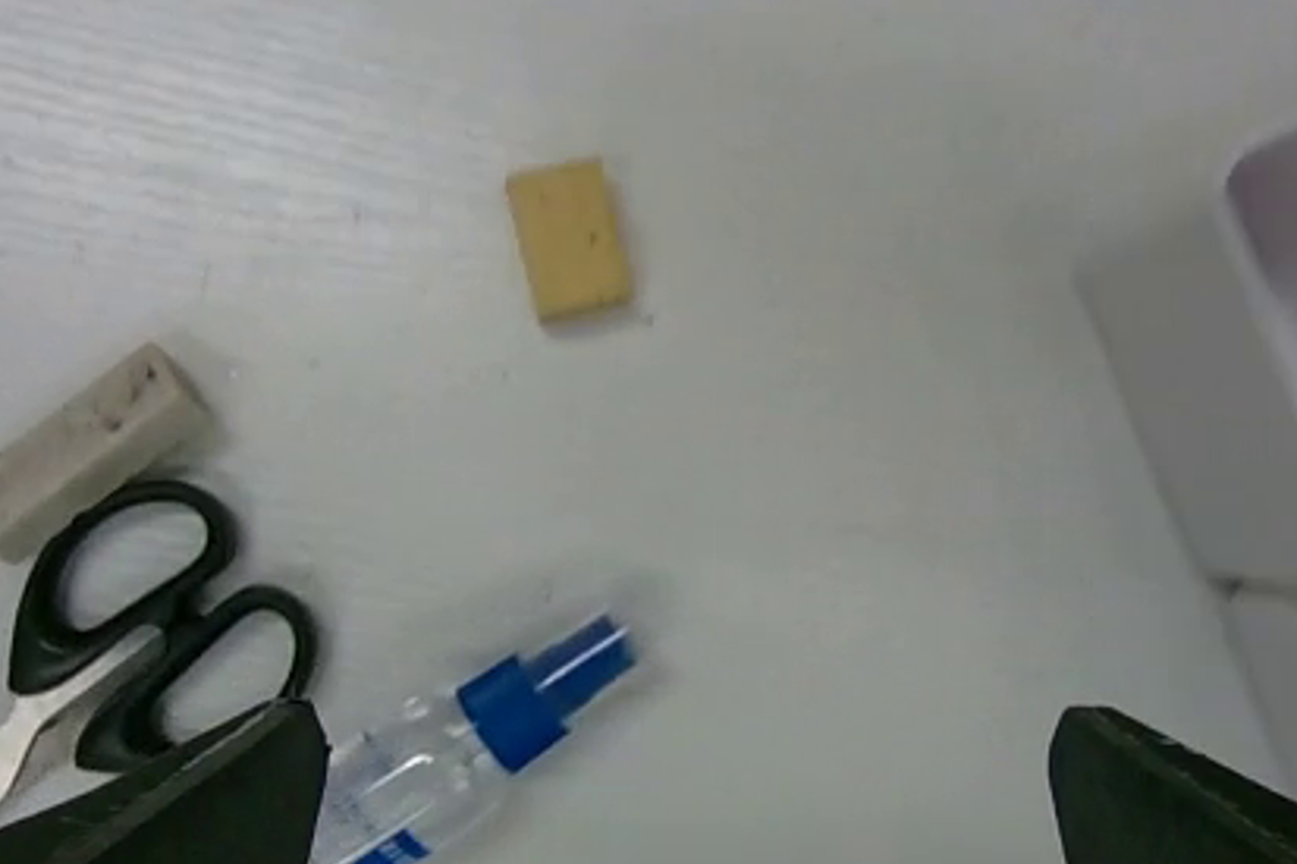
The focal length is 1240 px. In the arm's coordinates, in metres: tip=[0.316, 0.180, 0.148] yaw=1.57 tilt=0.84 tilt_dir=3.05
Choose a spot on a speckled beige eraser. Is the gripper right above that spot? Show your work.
Speckled beige eraser: at (142, 410)
Where the gripper would land: (629, 642)
Error right in the image ≈ -0.104 m
Error up in the image ≈ 0.051 m
Image right, in the arm's axes = (cos(yaw), sin(yaw)) = (cos(1.57), sin(1.57)) = (0.001, 1.000)
Image up, in the arm's axes = (-sin(yaw), cos(yaw)) = (-1.000, 0.001)
Move = error right × image right + error up × image up = -0.104 × (0.001, 1.000) + 0.051 × (-1.000, 0.001) = (-0.051, -0.104) m
Goal = tip + move = (0.316, 0.180) + (-0.051, -0.104) = (0.265, 0.076) m
Distance to move = √((-0.051)² + (-0.104)²) = 0.116 m
Lined up (within 0.02 m)? 0.116 ≥ 0.02, so no
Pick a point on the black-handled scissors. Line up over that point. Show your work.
Black-handled scissors: at (114, 667)
Where the gripper would land: (629, 642)
Error right in the image ≈ -0.116 m
Error up in the image ≈ -0.006 m
Image right, in the arm's axes = (cos(yaw), sin(yaw)) = (cos(1.57), sin(1.57)) = (0.001, 1.000)
Image up, in the arm's axes = (-sin(yaw), cos(yaw)) = (-1.000, 0.001)
Move = error right × image right + error up × image up = -0.116 × (0.001, 1.000) + (-0.006) × (-1.000, 0.001) = (0.006, -0.116) m
Goal = tip + move = (0.316, 0.180) + (0.006, -0.116) = (0.322, 0.064) m
Distance to move = √(0.006² + (-0.116)²) = 0.116 m
Lined up already (within 0.02 m)? 0.116 ≥ 0.02, so no
